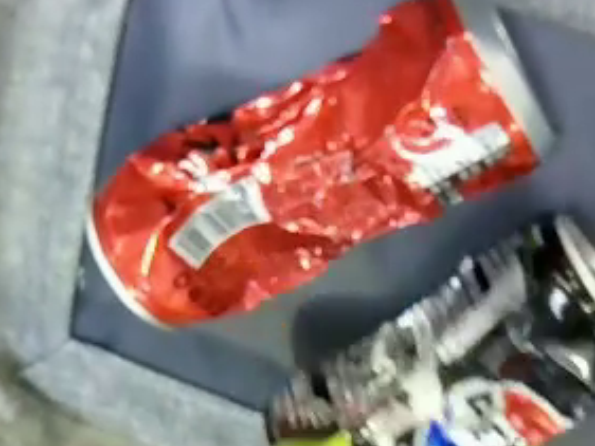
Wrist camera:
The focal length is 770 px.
depth at the red can seen at <314, 165>: 7.7 inches
true distance the dark can seen at <462, 375> to the spot at <104, 290>: 5.3 inches
Euclidean distance the red can seen at <314, 165> to the spot at <62, 305>: 5.1 inches
relative depth the spot at <3, 170> wrt the dark can seen at <462, 375>: 2.1 inches
